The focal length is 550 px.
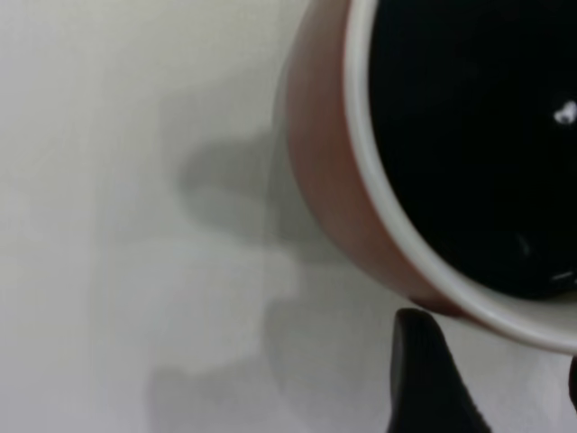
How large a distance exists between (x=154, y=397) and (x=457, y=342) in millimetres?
97

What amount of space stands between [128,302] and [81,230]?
2.7cm

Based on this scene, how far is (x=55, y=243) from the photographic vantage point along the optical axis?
17.4 cm

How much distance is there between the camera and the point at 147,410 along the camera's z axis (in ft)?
0.58

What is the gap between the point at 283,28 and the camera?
16.9cm

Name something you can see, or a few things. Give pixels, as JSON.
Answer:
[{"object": "cup wall", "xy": [320, 172]}]

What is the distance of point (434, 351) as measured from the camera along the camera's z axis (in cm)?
10.3

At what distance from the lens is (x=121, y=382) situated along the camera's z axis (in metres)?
0.17

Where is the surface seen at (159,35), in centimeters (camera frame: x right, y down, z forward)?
(-4.1, -5.7, 16.9)

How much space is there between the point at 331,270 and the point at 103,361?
77 mm

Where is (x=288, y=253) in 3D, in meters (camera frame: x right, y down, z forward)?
(-0.002, 0.009, 0.172)

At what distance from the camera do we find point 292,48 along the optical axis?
16.7 cm

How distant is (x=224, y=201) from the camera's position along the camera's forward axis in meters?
0.17

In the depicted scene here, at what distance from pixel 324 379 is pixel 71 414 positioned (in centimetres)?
8.1

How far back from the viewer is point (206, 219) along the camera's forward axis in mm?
171
